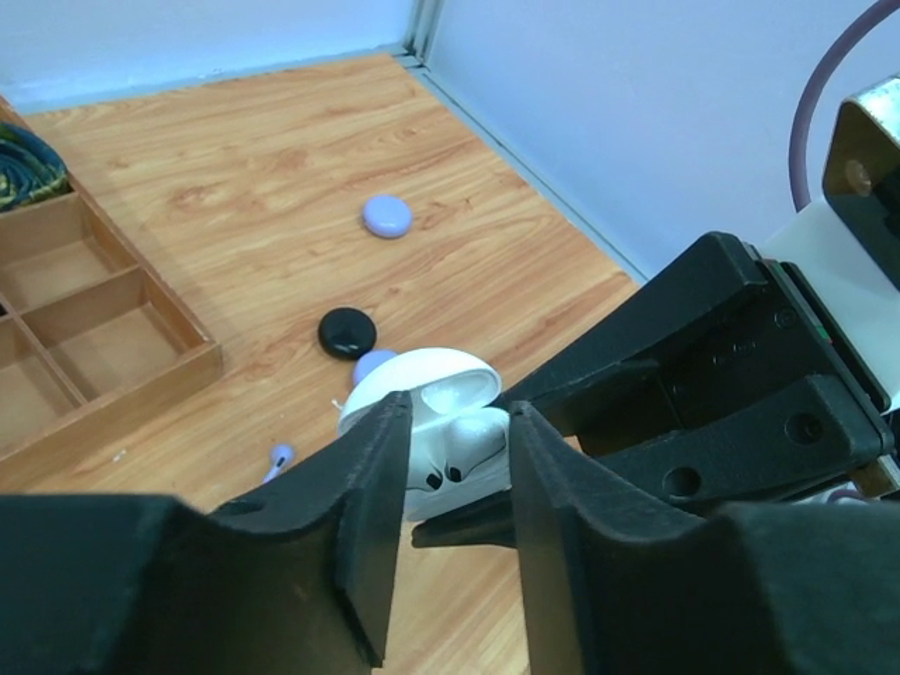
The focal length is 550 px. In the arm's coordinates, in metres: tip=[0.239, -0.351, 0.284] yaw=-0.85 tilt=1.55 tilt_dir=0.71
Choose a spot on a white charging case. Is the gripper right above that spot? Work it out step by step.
White charging case: pixel (452, 383)
Spot straight below the gripper: (454, 413)
Offset right in the picture ≈ -0.004 m
Offset up in the picture ≈ 0.005 m
Picture right, in the arm's axes = (cos(yaw), sin(yaw)) = (cos(-0.85), sin(-0.85)) = (0.660, -0.751)
Picture up, in the arm's axes = (-sin(yaw), cos(yaw)) = (0.751, 0.660)
Move = offset right × picture right + offset up × picture up = -0.004 × (0.660, -0.751) + 0.005 × (0.751, 0.660) = (0.001, 0.006) m
New position = tip + move = (0.239, -0.351) + (0.001, 0.006) = (0.240, -0.345) m
Length of the move = √(0.001² + 0.006²) = 0.006 m
Lined up (within 0.02 m)? 0.006 < 0.02, so yes
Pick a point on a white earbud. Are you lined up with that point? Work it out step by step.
White earbud: pixel (476, 435)
Spot straight below the gripper: (454, 413)
Offset right in the picture ≈ 0.005 m
Offset up in the picture ≈ -0.006 m
Picture right, in the arm's axes = (cos(yaw), sin(yaw)) = (cos(-0.85), sin(-0.85)) = (0.660, -0.751)
Picture up, in the arm's axes = (-sin(yaw), cos(yaw)) = (0.751, 0.660)
Move = offset right × picture right + offset up × picture up = 0.005 × (0.660, -0.751) + (-0.006) × (0.751, 0.660) = (-0.001, -0.008) m
New position = tip + move = (0.239, -0.351) + (-0.001, -0.008) = (0.238, -0.359) m
Length of the move = √((-0.001)² + (-0.008)²) = 0.008 m
Lined up (within 0.02 m)? 0.008 < 0.02, so yes
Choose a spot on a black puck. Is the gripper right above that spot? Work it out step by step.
Black puck: pixel (348, 333)
Spot straight below the gripper: (454, 413)
Offset right in the picture ≈ -0.026 m
Offset up in the picture ≈ 0.209 m
Picture right, in the arm's axes = (cos(yaw), sin(yaw)) = (cos(-0.85), sin(-0.85)) = (0.660, -0.751)
Picture up, in the arm's axes = (-sin(yaw), cos(yaw)) = (0.751, 0.660)
Move = offset right × picture right + offset up × picture up = -0.026 × (0.660, -0.751) + 0.209 × (0.751, 0.660) = (0.140, 0.157) m
New position = tip + move = (0.239, -0.351) + (0.140, 0.157) = (0.379, -0.194) m
Length of the move = √(0.140² + 0.157²) = 0.210 m
Lined up (within 0.02 m)? 0.210 ≥ 0.02, so no
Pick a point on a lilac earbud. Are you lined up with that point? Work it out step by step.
Lilac earbud: pixel (283, 453)
Spot straight below the gripper: (454, 413)
Offset right in the picture ≈ -0.055 m
Offset up in the picture ≈ 0.101 m (measured in the arm's xy plane; from this camera angle, the point appears below the landing spot)
Picture right, in the arm's axes = (cos(yaw), sin(yaw)) = (cos(-0.85), sin(-0.85)) = (0.660, -0.751)
Picture up, in the arm's axes = (-sin(yaw), cos(yaw)) = (0.751, 0.660)
Move = offset right × picture right + offset up × picture up = -0.055 × (0.660, -0.751) + 0.101 × (0.751, 0.660) = (0.040, 0.108) m
New position = tip + move = (0.239, -0.351) + (0.040, 0.108) = (0.279, -0.243) m
Length of the move = √(0.040² + 0.108²) = 0.115 m
Lined up (within 0.02 m)? 0.115 ≥ 0.02, so no
